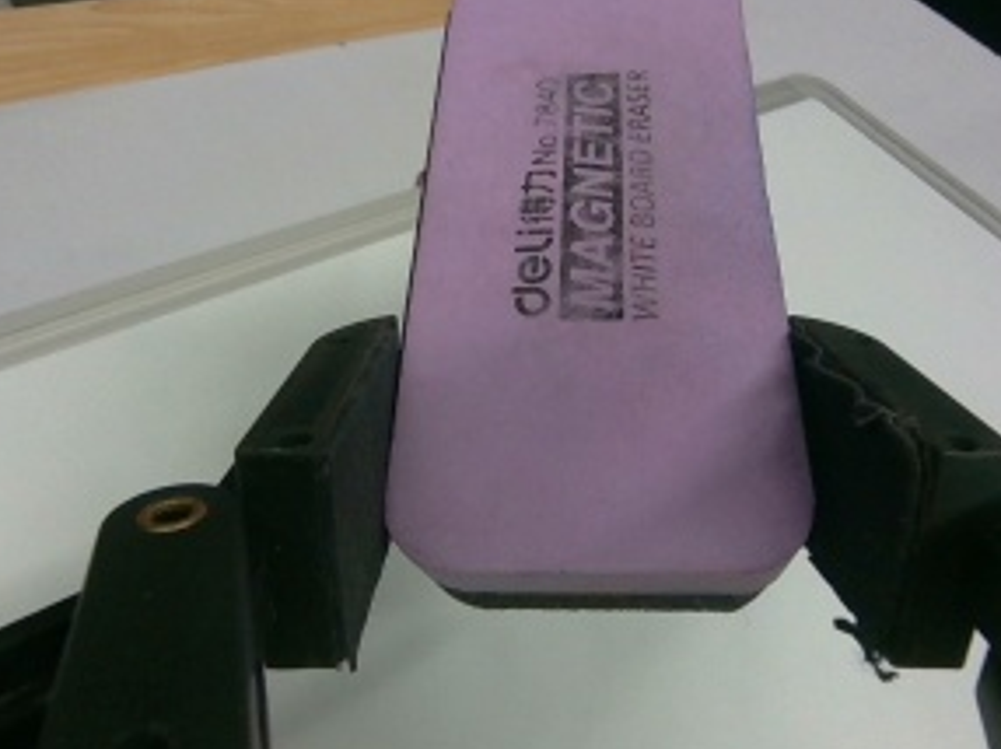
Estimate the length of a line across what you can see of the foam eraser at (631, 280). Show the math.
Physical span ≈ 4.8 cm
Endpoints: (414, 280), (778, 280)
Span in pixels = 778 - 414 = 364 px
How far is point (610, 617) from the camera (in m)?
0.195
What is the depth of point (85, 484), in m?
0.187
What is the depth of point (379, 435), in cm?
8.9
